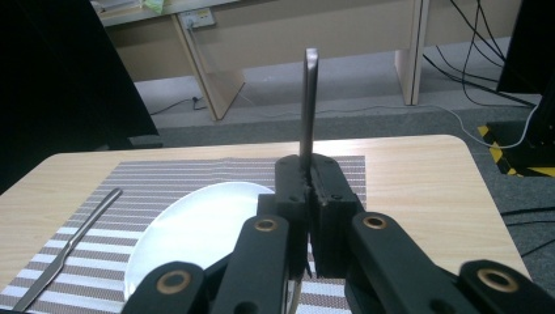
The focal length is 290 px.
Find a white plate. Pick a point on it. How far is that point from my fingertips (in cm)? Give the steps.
Where the fingertips would meet: at (299, 174), depth ~ 11.2 cm
White plate: at (191, 234), depth ~ 35.9 cm
Forward = object depth - fingertip depth = 35.9 - 11.2 = 24.7 cm
Right of the fingertips ~ -11.7 cm
Down from the fingertips ~ 9.1 cm
Total distance = sqrt(forward**2 + right**2 + down**2) = sqrt(24.7**2 + (-11.7)**2 + 9.1**2) = 28.8 cm
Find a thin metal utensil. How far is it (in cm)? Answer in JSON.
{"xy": [54, 267], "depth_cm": 36.5}
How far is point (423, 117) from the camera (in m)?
1.503
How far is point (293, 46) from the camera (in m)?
1.500
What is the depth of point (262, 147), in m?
0.481
